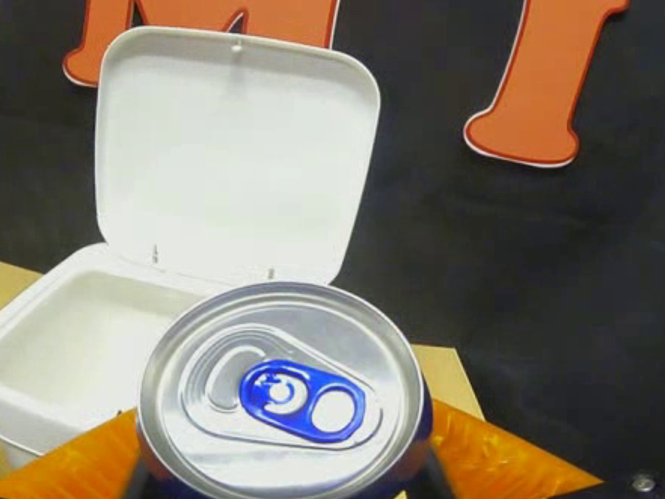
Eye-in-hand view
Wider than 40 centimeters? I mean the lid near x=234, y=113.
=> No
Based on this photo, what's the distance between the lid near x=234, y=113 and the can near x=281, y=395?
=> That's roughly 22.6 centimeters.
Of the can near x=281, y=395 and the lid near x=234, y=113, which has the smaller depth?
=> Pretty sure it's the can.
